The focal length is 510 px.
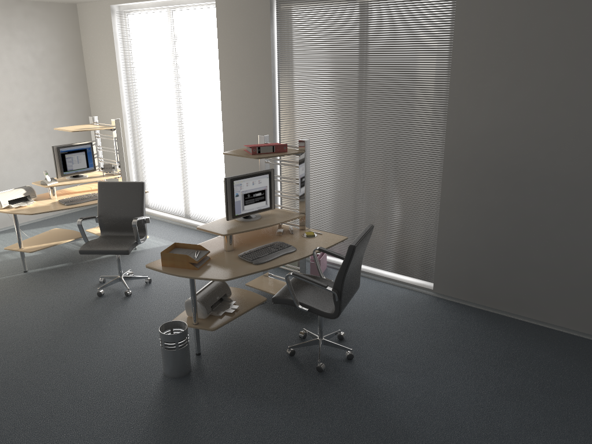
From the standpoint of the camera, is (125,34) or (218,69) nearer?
(218,69)

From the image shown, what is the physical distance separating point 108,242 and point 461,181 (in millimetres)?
3400

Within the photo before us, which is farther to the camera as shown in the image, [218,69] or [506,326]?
[218,69]

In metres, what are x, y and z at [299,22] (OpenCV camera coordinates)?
(0.03, -2.06, 5.28)

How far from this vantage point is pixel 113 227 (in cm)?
533

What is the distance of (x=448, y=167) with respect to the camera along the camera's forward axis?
4.65 metres

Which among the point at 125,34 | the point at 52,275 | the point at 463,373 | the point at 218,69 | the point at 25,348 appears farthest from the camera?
the point at 125,34

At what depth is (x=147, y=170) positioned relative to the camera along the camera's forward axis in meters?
7.47

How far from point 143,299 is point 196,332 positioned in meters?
1.24

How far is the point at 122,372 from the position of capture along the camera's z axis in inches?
154

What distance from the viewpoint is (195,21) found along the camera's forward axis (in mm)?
6311

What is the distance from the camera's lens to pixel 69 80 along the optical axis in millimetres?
7483

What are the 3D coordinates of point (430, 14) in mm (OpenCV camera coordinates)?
(1171, -1805, 4466)

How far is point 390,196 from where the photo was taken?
517 cm

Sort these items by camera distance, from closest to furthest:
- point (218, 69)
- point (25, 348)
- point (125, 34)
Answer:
point (25, 348) < point (218, 69) < point (125, 34)

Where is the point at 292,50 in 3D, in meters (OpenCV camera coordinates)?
(-0.04, -1.82, 5.43)

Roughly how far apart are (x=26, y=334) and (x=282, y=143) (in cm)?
319

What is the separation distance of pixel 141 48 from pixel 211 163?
1.86 metres

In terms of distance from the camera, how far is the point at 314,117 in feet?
18.0

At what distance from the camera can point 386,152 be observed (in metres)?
5.07

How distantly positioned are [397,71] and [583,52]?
154 cm

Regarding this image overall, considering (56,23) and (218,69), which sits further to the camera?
(56,23)

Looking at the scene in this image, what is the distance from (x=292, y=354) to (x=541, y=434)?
1807 mm
